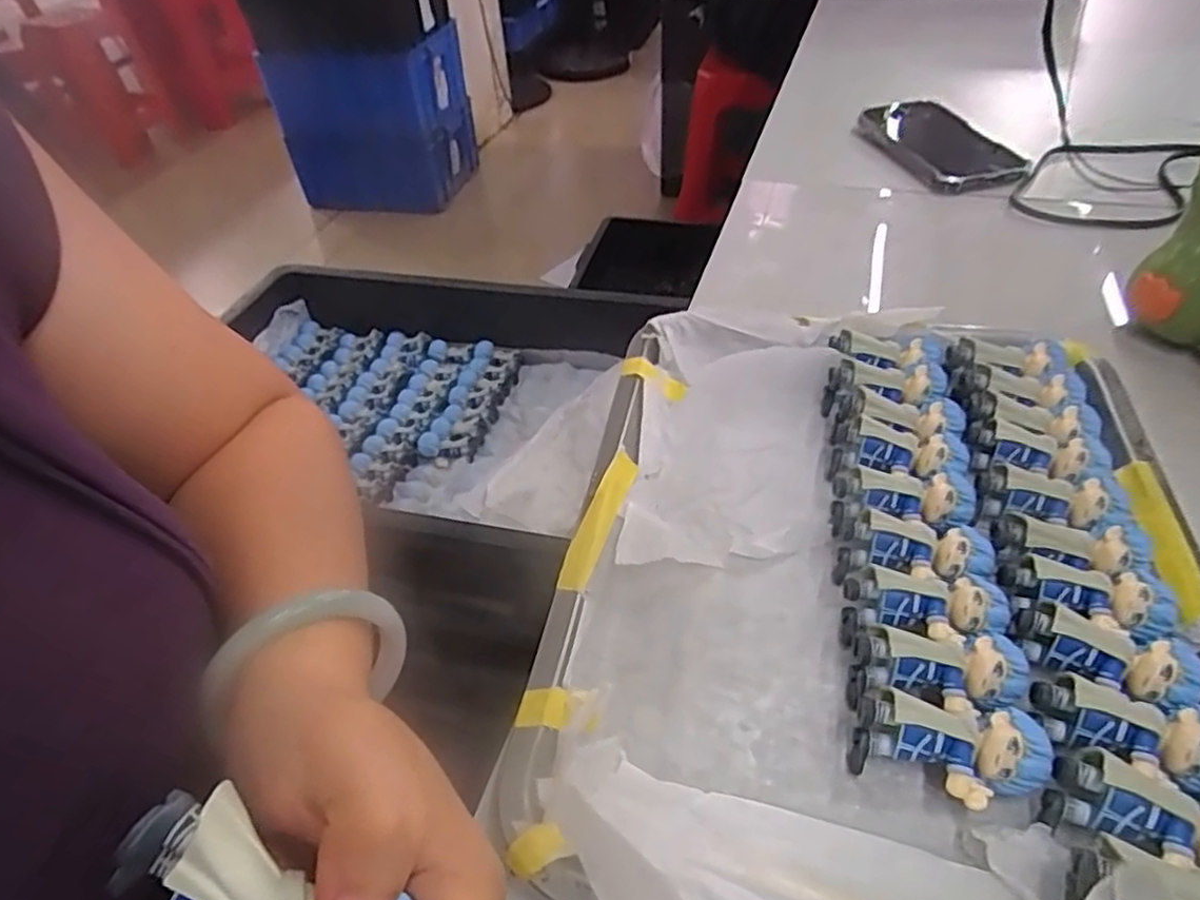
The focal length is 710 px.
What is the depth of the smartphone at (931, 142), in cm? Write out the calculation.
Opposite edges: (875, 106), (1001, 188)
Physical span across the view ≈ 13.2 cm
Span in pixels = √((1001 - 875)² + (188 - 106)²) = 150 px
Depth = focal length · physical span / span in pixels = 710 · 13.2 / 150 = 62.5 cm
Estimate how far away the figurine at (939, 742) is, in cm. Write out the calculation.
Opposite edges: (852, 737), (1053, 770)
Physical span across the view ≈ 7.1 cm
Span in pixels = √((1053 - 852)² + (770 - 737)²) = 204 px
Depth = focal length · physical span / span in pixels = 710 · 7.1 / 204 = 24.7 cm
